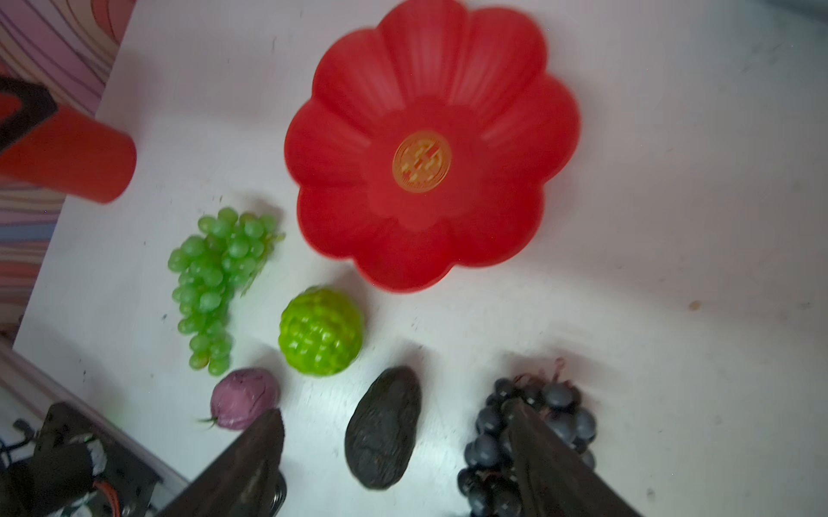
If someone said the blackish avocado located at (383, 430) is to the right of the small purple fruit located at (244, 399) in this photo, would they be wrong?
no
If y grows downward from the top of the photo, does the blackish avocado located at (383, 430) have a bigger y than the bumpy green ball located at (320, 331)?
yes
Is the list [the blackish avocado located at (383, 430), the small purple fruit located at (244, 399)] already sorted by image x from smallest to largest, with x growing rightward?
no
